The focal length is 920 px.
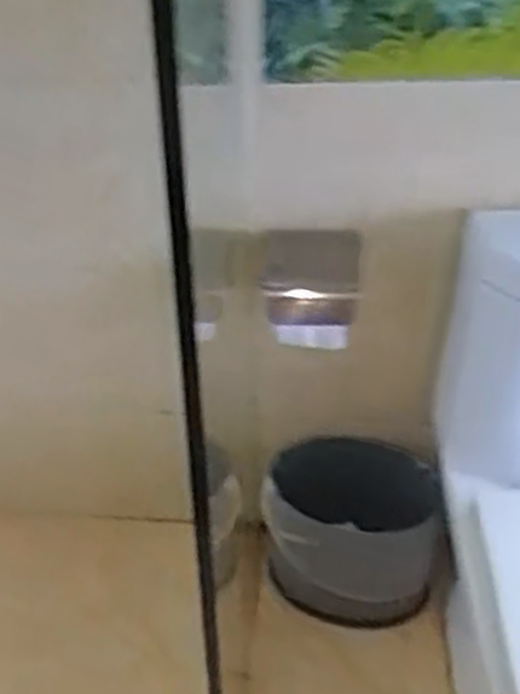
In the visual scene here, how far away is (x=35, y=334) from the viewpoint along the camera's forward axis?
5.165ft

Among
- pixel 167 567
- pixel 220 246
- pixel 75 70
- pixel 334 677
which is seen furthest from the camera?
pixel 167 567

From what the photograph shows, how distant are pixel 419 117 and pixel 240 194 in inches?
10.50

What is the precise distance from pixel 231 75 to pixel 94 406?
2.276ft

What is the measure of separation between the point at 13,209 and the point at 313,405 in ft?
1.923

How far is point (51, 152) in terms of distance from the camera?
4.413ft

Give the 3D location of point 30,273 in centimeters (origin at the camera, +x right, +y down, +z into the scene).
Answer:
(-38.3, -12.3, 150.4)

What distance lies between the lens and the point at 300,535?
5.016ft

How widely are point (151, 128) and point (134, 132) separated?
3.9 cm

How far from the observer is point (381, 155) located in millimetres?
1222

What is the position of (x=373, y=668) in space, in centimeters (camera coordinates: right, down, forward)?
(17.5, 51.3, 154.4)

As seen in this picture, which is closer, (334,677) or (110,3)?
(110,3)

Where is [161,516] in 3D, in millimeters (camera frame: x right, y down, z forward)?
(-190, 321, 1757)

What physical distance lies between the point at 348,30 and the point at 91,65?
33.9cm

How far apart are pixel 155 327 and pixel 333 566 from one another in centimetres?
49.4

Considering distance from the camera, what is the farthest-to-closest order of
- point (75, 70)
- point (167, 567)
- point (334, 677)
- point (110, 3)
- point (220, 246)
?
point (167, 567)
point (334, 677)
point (220, 246)
point (75, 70)
point (110, 3)

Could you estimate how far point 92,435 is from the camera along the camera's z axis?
1670mm

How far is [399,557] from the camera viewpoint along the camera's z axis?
152.0 cm

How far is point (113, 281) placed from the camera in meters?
1.456

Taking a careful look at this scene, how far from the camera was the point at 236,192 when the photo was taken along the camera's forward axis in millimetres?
1309

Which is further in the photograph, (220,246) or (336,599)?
(336,599)

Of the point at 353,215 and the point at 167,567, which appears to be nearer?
the point at 353,215

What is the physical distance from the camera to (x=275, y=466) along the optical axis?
1676 mm
